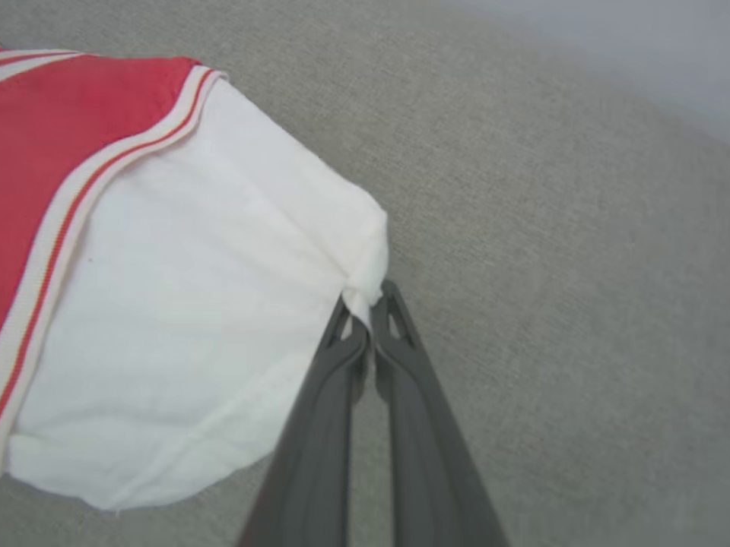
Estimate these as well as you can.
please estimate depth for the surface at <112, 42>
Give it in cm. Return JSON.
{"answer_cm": 21}
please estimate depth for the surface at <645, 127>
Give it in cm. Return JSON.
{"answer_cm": 23}
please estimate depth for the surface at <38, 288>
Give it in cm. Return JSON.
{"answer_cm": 16}
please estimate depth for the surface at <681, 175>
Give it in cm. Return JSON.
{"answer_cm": 22}
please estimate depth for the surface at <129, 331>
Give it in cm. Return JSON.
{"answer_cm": 16}
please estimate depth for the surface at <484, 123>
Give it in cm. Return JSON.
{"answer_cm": 21}
